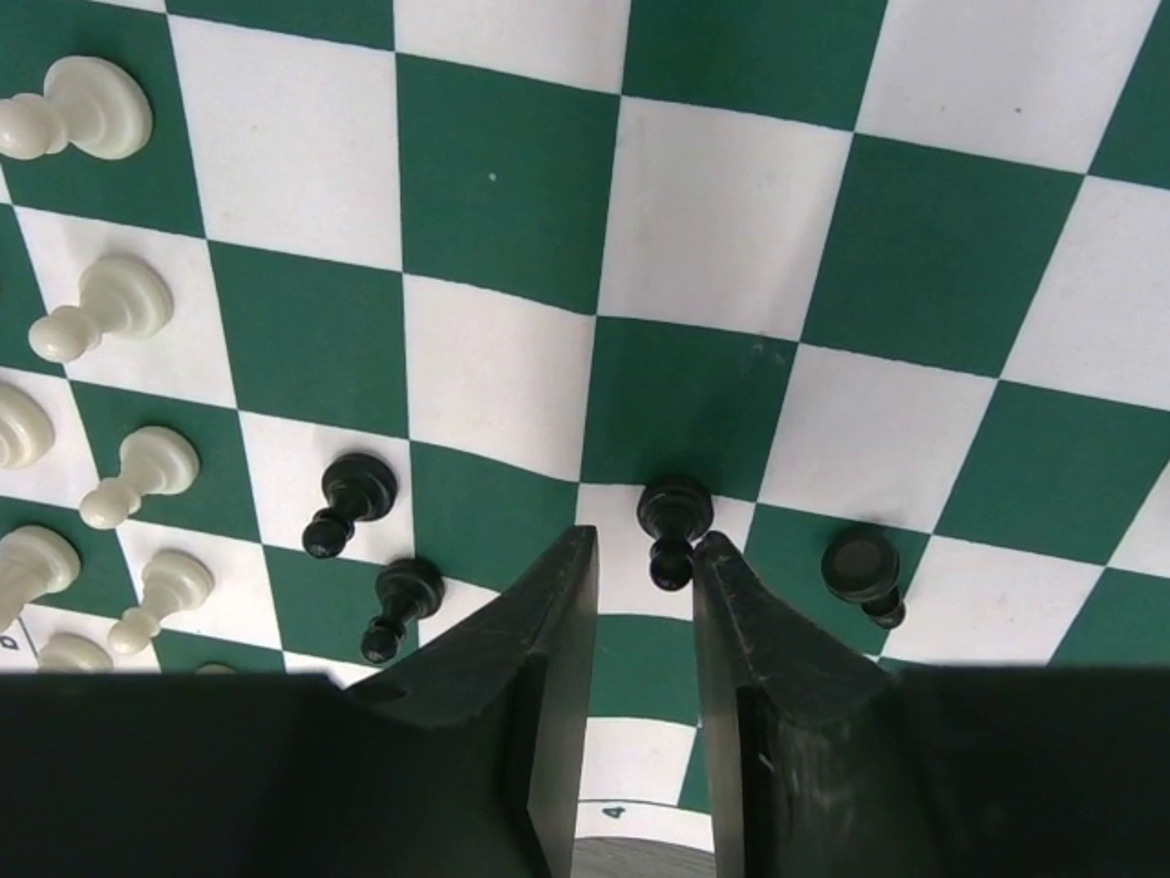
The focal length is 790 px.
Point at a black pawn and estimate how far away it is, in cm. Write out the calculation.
Pixel: (355, 480)
Endpoints: (304, 542), (383, 464)
Size in pixels = sqrt((383 - 304)**2 + (542 - 464)**2) = 111 px
True size ~ 2.3 cm
Depth = focal length * true size / size in pixels = 790 * 2.3 / 111 = 16.4 cm
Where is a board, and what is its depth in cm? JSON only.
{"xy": [909, 264], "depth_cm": 13.3}
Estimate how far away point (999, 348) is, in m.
0.14
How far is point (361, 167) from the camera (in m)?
0.14
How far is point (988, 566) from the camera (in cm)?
16.6
